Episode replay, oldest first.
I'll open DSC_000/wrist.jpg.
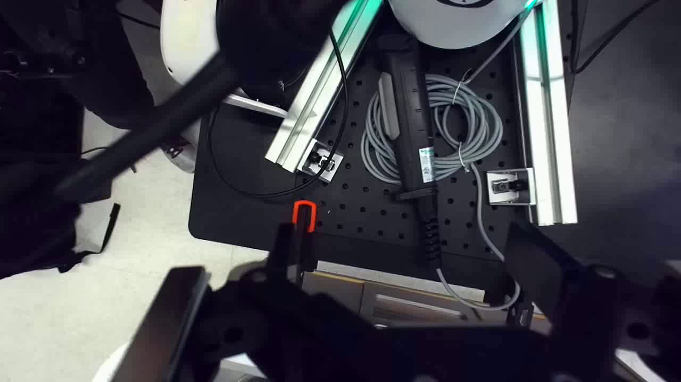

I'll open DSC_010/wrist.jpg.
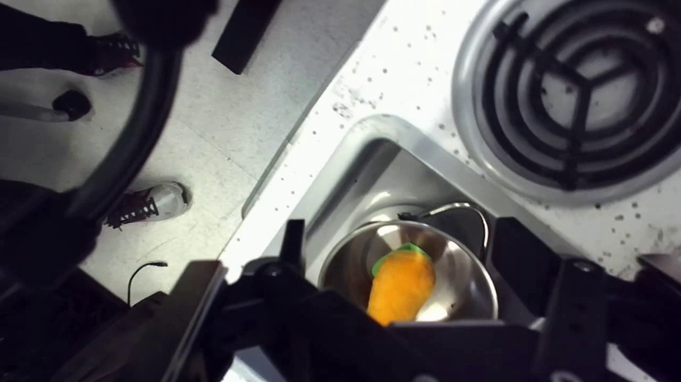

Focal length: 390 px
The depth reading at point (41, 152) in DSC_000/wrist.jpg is 116.3cm.
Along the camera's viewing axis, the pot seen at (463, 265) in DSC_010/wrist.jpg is 28.1cm out.
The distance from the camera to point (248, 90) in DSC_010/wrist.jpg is 84.6cm.
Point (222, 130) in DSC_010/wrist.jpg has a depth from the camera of 88.7cm.
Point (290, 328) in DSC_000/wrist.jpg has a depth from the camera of 9.2cm.
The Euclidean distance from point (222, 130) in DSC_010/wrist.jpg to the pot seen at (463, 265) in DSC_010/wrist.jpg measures 73.1cm.
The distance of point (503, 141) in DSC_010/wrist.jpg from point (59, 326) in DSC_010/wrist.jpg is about 116.6cm.
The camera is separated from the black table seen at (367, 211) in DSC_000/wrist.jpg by 48.7cm.
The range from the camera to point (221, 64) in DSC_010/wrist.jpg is 84.7cm.
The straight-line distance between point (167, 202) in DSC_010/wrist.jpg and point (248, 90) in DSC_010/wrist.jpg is 31.8cm.
